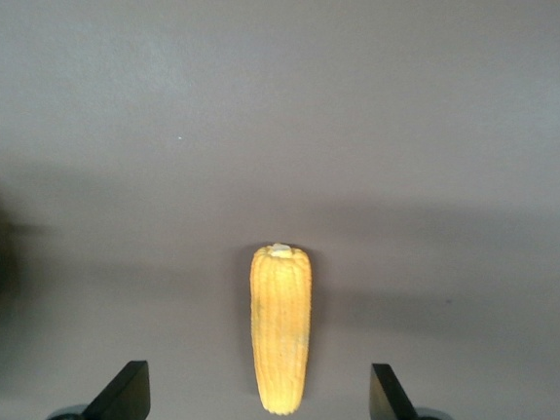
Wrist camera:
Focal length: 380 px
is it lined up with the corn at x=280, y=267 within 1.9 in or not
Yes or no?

Yes

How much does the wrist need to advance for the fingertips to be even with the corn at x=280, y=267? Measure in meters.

Approx. 0.136 m

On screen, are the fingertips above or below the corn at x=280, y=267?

Below

